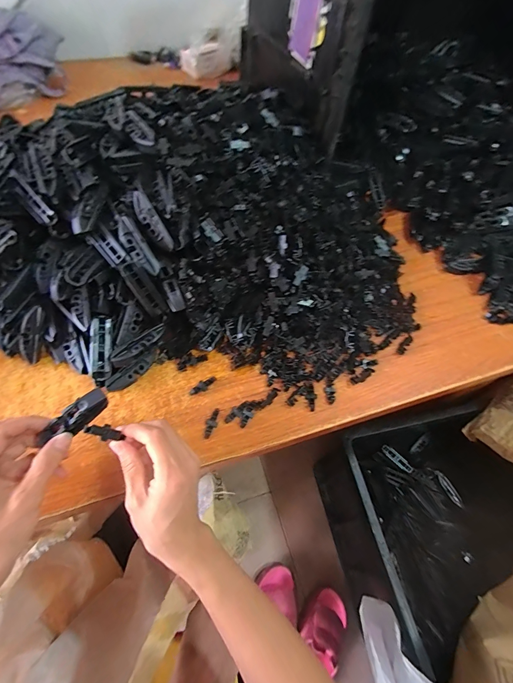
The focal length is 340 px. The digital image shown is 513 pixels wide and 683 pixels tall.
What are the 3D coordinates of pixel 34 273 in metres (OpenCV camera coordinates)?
(-0.263, -0.080, 0.399)

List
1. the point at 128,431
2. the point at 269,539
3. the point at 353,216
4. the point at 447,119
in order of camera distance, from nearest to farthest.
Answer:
1. the point at 128,431
2. the point at 353,216
3. the point at 447,119
4. the point at 269,539

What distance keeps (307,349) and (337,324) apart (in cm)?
5.1

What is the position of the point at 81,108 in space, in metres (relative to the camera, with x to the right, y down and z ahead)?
(-0.229, -0.305, 0.440)

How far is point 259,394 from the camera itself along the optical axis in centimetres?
41.2

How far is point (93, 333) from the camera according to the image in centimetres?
38.3

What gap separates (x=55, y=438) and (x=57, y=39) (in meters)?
0.883

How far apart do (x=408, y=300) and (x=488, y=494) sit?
1.644ft

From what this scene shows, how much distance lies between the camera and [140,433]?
0.950 feet

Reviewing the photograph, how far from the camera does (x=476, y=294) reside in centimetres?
51.2

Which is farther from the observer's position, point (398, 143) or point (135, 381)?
point (398, 143)

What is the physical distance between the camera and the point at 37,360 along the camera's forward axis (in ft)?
1.341

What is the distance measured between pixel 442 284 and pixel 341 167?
0.901 feet

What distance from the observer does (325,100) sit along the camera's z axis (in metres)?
0.518

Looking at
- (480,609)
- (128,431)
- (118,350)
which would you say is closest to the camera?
(128,431)

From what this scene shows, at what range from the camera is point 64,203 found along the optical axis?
15.25 inches

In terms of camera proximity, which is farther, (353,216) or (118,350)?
(353,216)

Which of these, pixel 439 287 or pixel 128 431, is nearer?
pixel 128 431

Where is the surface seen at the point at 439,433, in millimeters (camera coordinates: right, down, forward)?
(423, 213, 782)

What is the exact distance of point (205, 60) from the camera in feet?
2.602

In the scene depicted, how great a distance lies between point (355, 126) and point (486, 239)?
0.304 m

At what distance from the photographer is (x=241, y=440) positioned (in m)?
0.382

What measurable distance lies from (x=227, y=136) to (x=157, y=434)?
0.362 m
